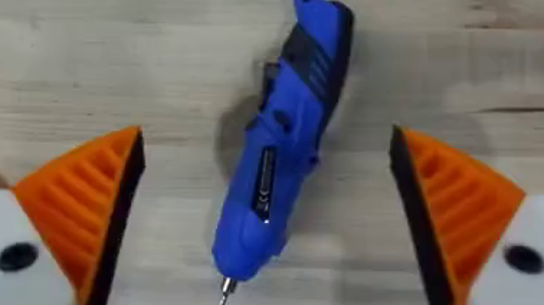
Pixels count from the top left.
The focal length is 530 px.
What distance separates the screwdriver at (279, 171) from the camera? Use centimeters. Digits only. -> 36
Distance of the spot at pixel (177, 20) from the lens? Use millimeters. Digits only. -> 385
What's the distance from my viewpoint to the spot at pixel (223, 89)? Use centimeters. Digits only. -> 39
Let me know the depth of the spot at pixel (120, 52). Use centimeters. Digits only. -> 39
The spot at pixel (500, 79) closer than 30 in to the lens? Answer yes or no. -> Yes
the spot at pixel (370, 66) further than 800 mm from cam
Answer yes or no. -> No
